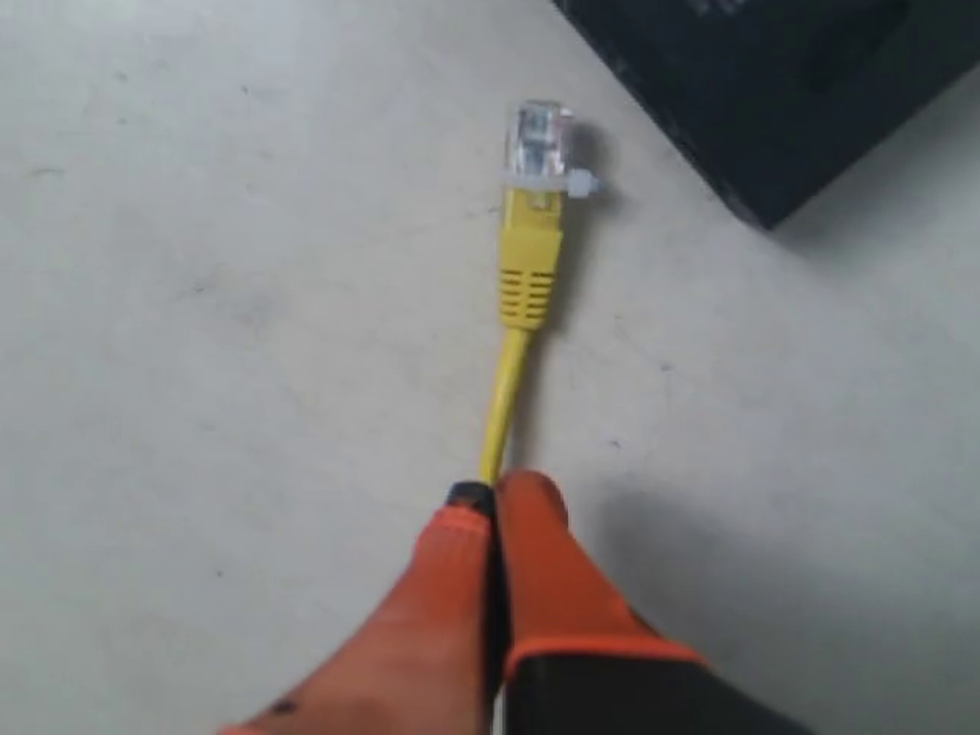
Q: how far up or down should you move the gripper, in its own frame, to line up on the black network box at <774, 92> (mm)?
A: up: 68 mm
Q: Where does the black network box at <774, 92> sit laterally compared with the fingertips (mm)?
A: right: 40 mm
